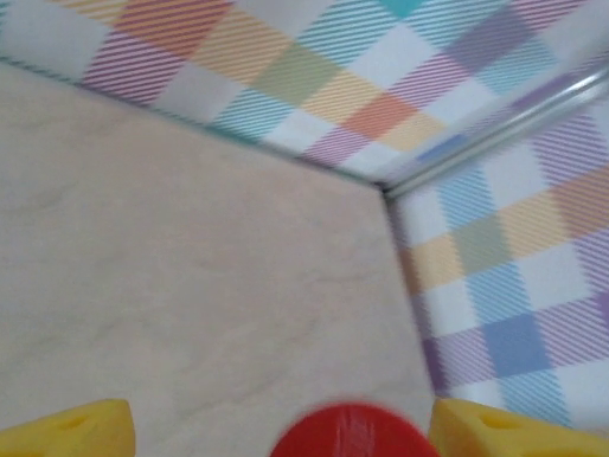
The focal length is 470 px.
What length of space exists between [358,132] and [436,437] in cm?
68.1

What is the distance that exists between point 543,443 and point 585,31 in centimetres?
70.8

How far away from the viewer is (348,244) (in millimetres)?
749

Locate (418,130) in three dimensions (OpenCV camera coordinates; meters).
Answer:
(0.185, -0.159, 0.776)

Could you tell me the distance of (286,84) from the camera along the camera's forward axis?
60.3 cm

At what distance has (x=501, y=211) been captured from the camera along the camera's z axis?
0.802 meters

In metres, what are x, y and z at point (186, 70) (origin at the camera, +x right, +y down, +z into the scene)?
(-0.137, -0.184, 0.540)

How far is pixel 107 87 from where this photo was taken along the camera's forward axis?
53.5 cm

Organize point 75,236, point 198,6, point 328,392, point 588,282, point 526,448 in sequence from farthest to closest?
1. point 588,282
2. point 328,392
3. point 198,6
4. point 75,236
5. point 526,448

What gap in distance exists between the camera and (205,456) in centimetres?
43.6

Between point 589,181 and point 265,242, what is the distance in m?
0.495

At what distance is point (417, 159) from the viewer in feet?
2.844

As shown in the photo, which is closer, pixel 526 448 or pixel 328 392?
pixel 526 448

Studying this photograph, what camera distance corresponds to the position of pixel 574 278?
71.2 centimetres

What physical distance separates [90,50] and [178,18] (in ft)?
0.331

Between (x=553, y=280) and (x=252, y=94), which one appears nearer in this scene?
(x=252, y=94)

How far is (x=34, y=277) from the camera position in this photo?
389 mm

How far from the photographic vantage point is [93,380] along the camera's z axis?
15.34 inches

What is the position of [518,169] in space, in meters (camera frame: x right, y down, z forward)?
(0.353, -0.097, 0.793)

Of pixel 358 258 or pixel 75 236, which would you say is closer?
pixel 75 236

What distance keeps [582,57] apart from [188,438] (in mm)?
713

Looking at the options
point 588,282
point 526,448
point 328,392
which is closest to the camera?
point 526,448

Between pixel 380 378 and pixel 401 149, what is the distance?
1.272ft
